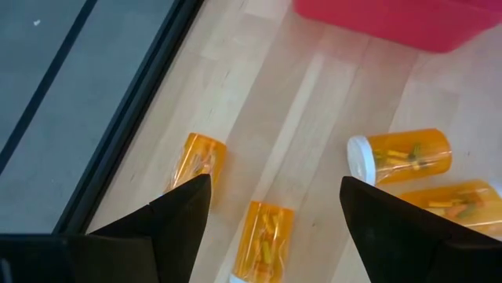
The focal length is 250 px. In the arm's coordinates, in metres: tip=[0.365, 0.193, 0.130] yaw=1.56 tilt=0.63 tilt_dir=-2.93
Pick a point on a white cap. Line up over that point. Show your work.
White cap: pixel (359, 152)
Where the gripper would land: (287, 202)
Gap right in the image ≈ 0.060 m
Gap up in the image ≈ 0.036 m
Image right, in the arm's axes = (cos(yaw), sin(yaw)) = (cos(1.56), sin(1.56)) = (0.011, 1.000)
Image up, in the arm's axes = (-sin(yaw), cos(yaw)) = (-1.000, 0.011)
Move = gap right * image right + gap up * image up = 0.060 * (0.011, 1.000) + 0.036 * (-1.000, 0.011) = (-0.035, 0.060) m
New position = tip + move = (0.365, 0.193) + (-0.035, 0.060) = (0.330, 0.253) m
Distance to move = sqrt((-0.035)^2 + 0.060^2) = 0.069 m
Lined up to begin with (within 0.02 m)? 0.069 >= 0.02, so no
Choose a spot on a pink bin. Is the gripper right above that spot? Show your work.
Pink bin: pixel (431, 24)
Where the gripper would land: (287, 202)
Gap right in the image ≈ 0.126 m
Gap up in the image ≈ 0.139 m
Image right, in the arm's axes = (cos(yaw), sin(yaw)) = (cos(1.56), sin(1.56)) = (0.011, 1.000)
Image up, in the arm's axes = (-sin(yaw), cos(yaw)) = (-1.000, 0.011)
Move = gap right * image right + gap up * image up = 0.126 * (0.011, 1.000) + 0.139 * (-1.000, 0.011) = (-0.138, 0.128) m
New position = tip + move = (0.365, 0.193) + (-0.138, 0.128) = (0.227, 0.321) m
Distance to move = sqrt((-0.138)^2 + 0.128^2) = 0.188 m
Lined up (within 0.02 m)? 0.188 >= 0.02, so no
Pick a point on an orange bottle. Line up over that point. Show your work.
Orange bottle: pixel (406, 156)
Where the gripper would land: (287, 202)
Gap right in the image ≈ 0.097 m
Gap up in the image ≈ 0.033 m
Image right, in the arm's axes = (cos(yaw), sin(yaw)) = (cos(1.56), sin(1.56)) = (0.011, 1.000)
Image up, in the arm's axes = (-sin(yaw), cos(yaw)) = (-1.000, 0.011)
Move = gap right * image right + gap up * image up = 0.097 * (0.011, 1.000) + 0.033 * (-1.000, 0.011) = (-0.032, 0.097) m
New position = tip + move = (0.365, 0.193) + (-0.032, 0.097) = (0.333, 0.290) m
Distance to move = sqrt((-0.032)^2 + 0.097^2) = 0.102 m
Lined up to begin with (within 0.02 m)? 0.102 >= 0.02, so no
